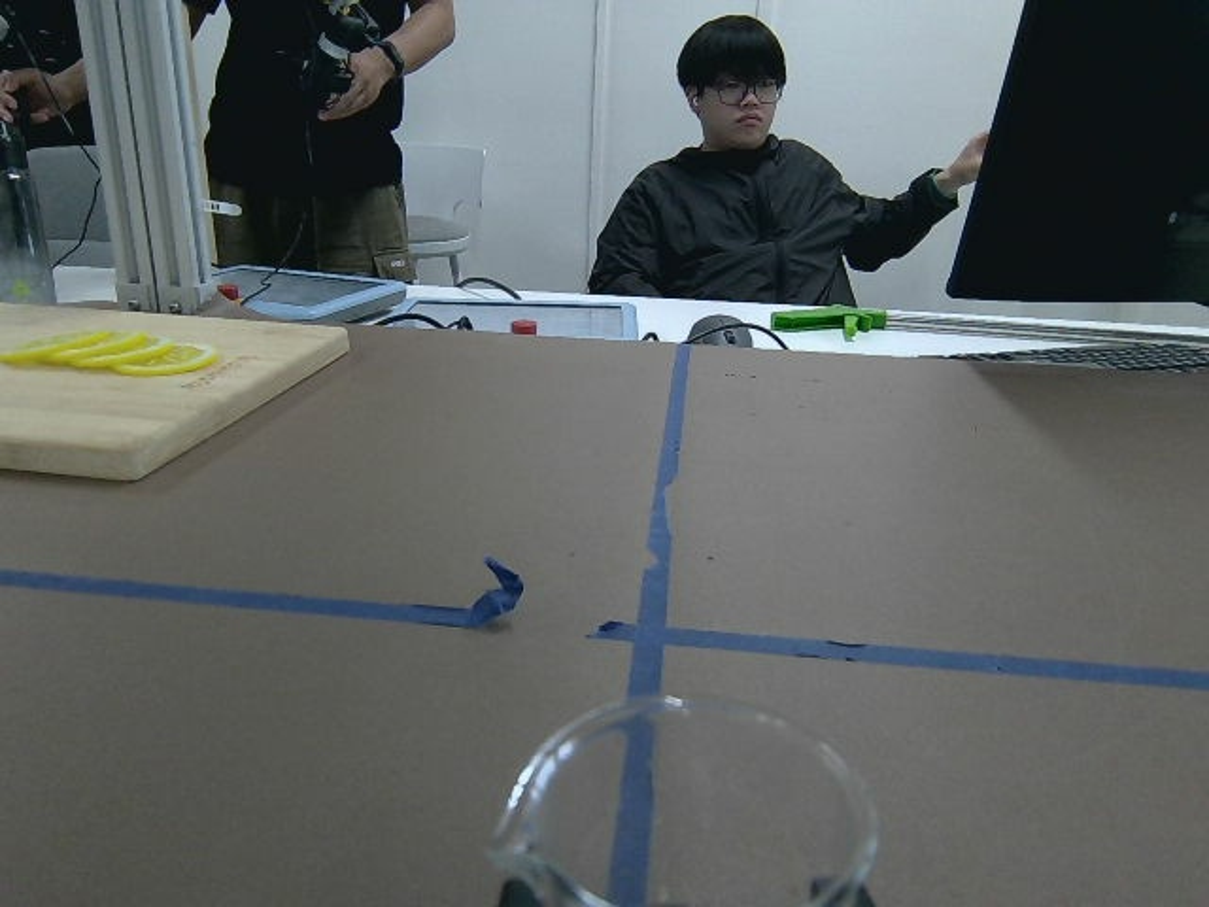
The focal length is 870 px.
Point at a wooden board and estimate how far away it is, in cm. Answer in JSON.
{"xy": [102, 424], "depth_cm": 41.4}
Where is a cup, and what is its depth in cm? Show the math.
Position in the image: (665, 802)
Opposite edges: (509, 801), (869, 801)
Apparent size = 869 − 509 = 360 px
Real size ≈ 9.1 cm
Distance = focal length × real size / apparent size = 870 × 9.1 / 360 = 22.0 cm
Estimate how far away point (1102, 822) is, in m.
0.222
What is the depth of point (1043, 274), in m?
0.692
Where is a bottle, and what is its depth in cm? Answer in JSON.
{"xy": [27, 282], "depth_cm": 98.4}
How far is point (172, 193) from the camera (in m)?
0.634
